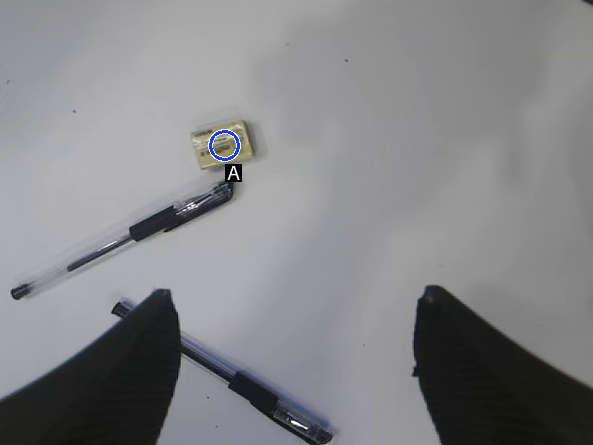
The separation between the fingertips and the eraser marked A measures 16.0 centimetres.
